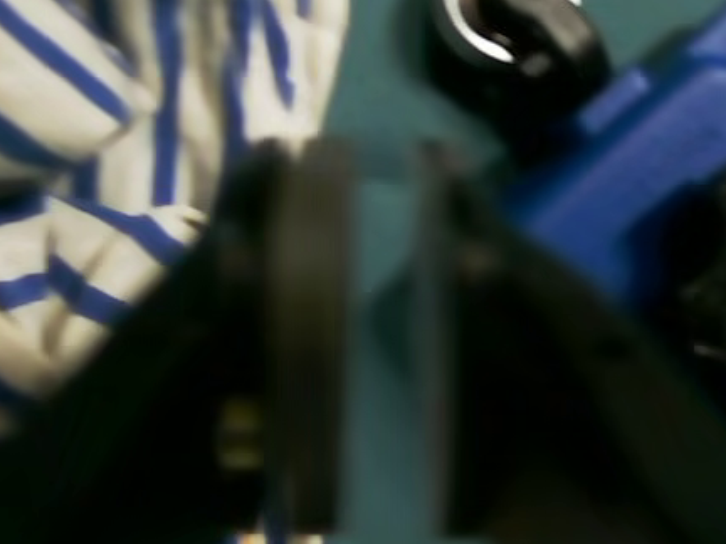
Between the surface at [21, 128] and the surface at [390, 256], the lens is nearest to the surface at [21, 128].
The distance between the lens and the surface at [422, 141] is 22.2 cm.
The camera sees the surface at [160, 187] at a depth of 19.2 cm.
